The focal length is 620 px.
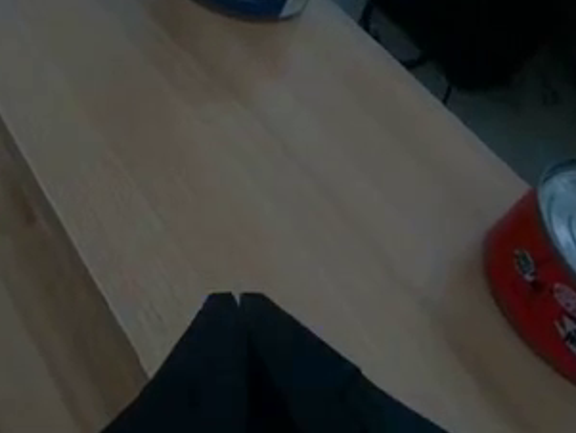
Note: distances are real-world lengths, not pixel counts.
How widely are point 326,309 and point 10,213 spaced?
228 mm

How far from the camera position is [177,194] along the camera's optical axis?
0.214 meters

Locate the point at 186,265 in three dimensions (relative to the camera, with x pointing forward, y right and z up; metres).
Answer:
(0.197, -0.033, -0.016)

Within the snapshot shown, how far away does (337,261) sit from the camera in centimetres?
22.2

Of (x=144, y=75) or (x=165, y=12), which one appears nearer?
(x=144, y=75)

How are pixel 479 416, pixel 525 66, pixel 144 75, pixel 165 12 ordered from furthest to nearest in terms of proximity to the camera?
pixel 525 66, pixel 165 12, pixel 144 75, pixel 479 416

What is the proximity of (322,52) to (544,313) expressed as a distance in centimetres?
15.2

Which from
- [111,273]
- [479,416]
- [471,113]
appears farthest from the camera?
[471,113]

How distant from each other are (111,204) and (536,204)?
0.475ft

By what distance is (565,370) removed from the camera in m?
0.224

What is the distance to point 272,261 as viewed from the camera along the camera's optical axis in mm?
211

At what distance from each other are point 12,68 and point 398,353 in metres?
0.171

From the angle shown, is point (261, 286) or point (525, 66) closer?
point (261, 286)

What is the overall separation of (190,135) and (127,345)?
91 millimetres

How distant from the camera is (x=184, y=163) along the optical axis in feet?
0.734

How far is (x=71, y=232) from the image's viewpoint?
0.187 meters

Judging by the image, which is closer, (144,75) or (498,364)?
(498,364)

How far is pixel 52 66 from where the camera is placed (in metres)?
0.229

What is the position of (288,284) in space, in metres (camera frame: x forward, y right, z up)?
(0.208, -0.001, -0.022)

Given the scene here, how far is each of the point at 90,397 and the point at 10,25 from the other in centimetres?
18.1

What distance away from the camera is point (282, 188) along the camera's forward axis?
0.234 meters

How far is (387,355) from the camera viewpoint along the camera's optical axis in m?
0.205

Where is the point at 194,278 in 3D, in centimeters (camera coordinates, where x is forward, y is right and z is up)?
(19.5, -3.0, -2.0)
